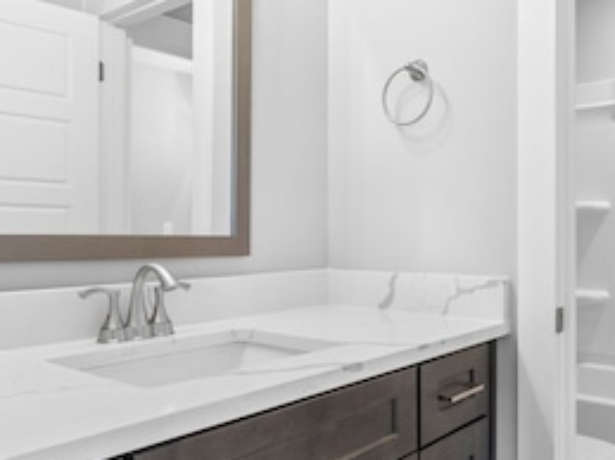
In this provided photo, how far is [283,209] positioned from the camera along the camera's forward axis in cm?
183

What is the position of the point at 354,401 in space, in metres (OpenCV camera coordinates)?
(0.08, 0.29, 1.12)

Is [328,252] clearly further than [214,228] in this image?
Yes

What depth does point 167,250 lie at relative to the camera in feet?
5.07

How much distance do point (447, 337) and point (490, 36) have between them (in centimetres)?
76

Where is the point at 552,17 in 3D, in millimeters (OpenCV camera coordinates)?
(559, -483, 1455)

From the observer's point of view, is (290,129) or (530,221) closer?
(530,221)

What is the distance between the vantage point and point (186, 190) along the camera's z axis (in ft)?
5.25

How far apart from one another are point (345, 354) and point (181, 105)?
76 centimetres

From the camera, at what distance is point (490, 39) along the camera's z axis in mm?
1597

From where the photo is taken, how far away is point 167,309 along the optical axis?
60.2 inches

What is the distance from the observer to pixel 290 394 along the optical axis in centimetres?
100

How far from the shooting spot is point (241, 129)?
1702mm

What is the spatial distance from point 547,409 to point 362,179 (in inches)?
31.1

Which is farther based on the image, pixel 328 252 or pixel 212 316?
pixel 328 252

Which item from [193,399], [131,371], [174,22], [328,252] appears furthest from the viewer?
[328,252]

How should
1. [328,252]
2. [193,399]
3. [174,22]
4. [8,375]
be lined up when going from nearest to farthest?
[193,399]
[8,375]
[174,22]
[328,252]

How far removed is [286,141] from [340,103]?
0.23m

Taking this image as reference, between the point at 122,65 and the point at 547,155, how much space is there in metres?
0.97

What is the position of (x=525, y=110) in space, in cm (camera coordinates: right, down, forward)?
(51, -28, 150)

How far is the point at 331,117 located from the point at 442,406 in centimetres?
95

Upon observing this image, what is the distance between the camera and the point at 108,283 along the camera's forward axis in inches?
56.9

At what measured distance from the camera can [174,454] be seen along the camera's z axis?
84 cm
